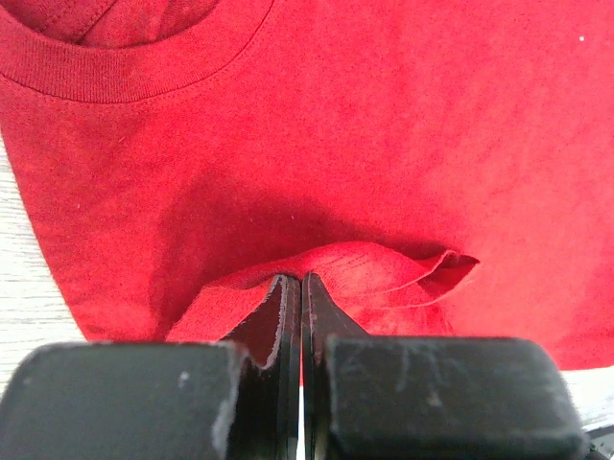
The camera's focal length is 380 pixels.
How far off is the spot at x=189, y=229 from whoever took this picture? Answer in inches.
Approximately 7.0in

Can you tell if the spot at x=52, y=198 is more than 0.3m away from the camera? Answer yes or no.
No

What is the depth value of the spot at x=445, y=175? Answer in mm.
Approximately 234mm

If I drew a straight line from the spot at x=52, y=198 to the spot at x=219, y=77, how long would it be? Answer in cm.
Approximately 8.4cm

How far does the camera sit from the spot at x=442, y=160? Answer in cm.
Approximately 22.8cm

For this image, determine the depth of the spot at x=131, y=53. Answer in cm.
Approximately 13.9cm

